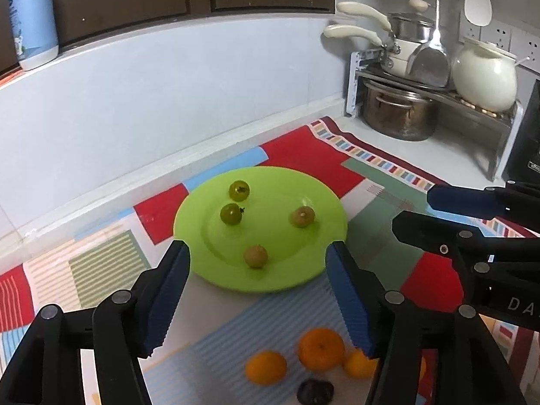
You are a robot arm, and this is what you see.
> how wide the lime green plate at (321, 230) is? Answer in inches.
8.6
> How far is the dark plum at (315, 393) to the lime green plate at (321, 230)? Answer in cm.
19.9
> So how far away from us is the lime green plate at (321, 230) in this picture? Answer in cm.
32.2
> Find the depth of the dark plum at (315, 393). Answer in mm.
156
